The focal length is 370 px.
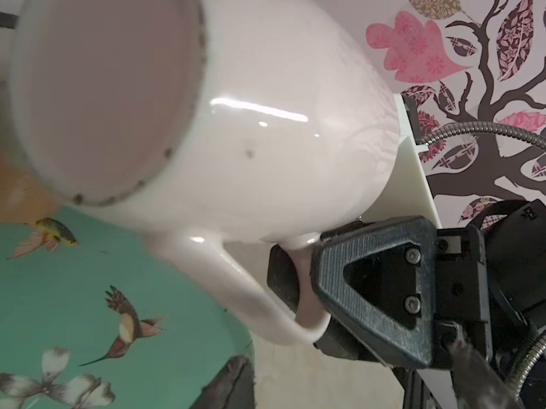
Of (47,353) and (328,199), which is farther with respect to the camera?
(47,353)

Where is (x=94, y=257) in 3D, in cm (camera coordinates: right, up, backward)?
(-15.9, -4.3, -39.0)

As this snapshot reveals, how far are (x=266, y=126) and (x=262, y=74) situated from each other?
0.010 meters

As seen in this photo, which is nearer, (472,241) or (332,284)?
(332,284)

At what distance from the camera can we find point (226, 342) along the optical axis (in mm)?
452

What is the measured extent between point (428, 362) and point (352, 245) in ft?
0.224

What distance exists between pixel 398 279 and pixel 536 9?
0.586 meters

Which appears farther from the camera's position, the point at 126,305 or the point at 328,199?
the point at 126,305

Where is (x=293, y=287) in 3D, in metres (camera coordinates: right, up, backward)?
(0.010, -0.031, -0.153)

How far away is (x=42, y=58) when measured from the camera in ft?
0.280

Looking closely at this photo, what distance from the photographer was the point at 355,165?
0.108 metres

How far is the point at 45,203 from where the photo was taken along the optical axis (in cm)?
34.7

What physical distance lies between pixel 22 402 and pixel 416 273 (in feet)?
0.916

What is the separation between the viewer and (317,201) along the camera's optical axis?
10.4 centimetres

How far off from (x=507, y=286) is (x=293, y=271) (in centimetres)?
16.8

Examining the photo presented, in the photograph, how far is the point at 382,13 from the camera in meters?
0.609

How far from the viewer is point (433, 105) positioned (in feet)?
1.996

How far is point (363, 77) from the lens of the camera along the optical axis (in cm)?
10.6

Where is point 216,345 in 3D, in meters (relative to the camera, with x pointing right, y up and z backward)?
(-0.056, -0.142, -0.438)

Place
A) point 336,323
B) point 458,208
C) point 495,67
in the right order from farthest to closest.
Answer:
point 458,208, point 495,67, point 336,323

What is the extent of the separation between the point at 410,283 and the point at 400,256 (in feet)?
0.044

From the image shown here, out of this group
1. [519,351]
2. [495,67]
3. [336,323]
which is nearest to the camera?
[336,323]

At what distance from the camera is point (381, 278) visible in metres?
0.184
